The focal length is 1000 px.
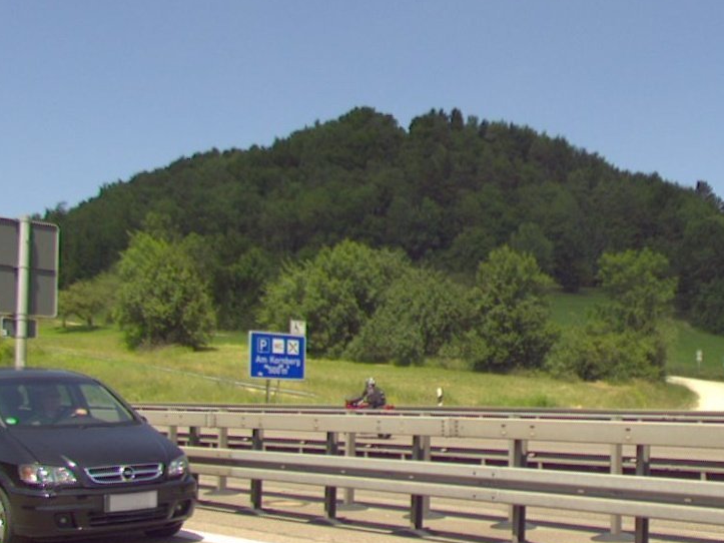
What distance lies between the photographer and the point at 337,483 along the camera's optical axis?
994 centimetres

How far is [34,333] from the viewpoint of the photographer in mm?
18283

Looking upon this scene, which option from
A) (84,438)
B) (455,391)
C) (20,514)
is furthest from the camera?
(455,391)

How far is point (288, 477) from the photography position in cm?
1056

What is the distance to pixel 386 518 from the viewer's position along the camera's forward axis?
453 inches

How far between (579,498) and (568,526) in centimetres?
290

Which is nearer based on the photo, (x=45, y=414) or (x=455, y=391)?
(x=45, y=414)

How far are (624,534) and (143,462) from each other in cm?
468

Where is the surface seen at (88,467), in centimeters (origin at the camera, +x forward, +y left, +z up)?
(926, 243, -173)

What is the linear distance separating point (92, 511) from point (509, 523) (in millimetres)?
4072

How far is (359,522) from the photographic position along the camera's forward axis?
11.0m

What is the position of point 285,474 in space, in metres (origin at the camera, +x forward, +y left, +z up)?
(10.66, 0.79, -2.10)

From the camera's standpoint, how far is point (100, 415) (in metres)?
10.6

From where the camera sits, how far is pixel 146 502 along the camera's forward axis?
943 centimetres

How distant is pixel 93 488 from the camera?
30.1 feet

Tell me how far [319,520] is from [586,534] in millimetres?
3081

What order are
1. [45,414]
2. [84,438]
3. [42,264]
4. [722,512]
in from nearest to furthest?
[722,512] < [84,438] < [45,414] < [42,264]

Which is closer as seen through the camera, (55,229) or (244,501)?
(244,501)

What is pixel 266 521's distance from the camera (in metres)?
11.3

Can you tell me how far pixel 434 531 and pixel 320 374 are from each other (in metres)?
68.6

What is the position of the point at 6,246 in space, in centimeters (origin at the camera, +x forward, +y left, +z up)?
(1820, 601, 35)

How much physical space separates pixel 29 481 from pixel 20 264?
9.65m
